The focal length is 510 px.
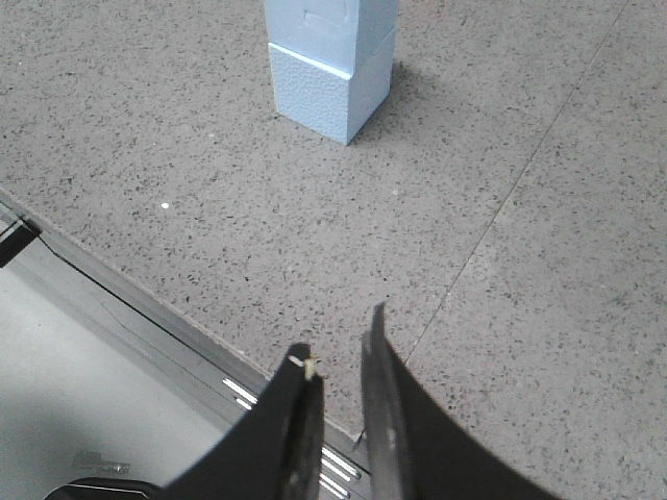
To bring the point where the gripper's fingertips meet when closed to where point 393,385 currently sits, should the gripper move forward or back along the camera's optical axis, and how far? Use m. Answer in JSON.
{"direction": "back", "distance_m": 0.027}

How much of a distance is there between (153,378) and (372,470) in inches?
44.49

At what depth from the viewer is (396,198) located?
13.09 inches

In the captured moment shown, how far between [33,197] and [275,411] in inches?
12.18

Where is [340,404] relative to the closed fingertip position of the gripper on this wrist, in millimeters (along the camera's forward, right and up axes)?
(150, 2, -54)

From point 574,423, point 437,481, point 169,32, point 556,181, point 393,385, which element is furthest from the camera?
point 169,32

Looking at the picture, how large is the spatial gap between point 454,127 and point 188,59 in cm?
20.8

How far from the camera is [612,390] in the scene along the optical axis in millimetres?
272

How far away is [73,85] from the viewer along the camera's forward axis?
14.94 inches

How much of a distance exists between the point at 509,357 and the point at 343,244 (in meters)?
0.113

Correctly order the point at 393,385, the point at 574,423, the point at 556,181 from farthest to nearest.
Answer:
the point at 556,181 > the point at 574,423 > the point at 393,385

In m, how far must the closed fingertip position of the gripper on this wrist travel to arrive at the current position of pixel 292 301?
0.180

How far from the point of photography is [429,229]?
12.61 inches

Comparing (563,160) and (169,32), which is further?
(169,32)

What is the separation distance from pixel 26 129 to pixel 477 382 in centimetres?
33.6

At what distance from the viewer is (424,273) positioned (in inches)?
12.01

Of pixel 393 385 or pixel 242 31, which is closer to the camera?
pixel 393 385

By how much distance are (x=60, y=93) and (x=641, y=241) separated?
1.329 ft

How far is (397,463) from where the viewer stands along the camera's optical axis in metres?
0.069

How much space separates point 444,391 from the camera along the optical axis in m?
0.270

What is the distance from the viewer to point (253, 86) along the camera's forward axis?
0.382 m

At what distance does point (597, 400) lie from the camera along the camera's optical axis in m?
0.269

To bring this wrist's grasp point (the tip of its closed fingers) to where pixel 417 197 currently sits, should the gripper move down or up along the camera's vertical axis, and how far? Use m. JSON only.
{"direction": "up", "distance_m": 0.058}

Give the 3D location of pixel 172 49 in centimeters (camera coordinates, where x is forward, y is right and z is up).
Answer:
(40.1, -12.3, 14.6)

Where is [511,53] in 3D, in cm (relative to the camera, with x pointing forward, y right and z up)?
(40.3, 14.1, 14.4)

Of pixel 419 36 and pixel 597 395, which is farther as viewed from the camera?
pixel 419 36

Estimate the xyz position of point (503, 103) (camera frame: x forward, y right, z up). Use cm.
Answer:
(37.6, 12.6, 9.8)
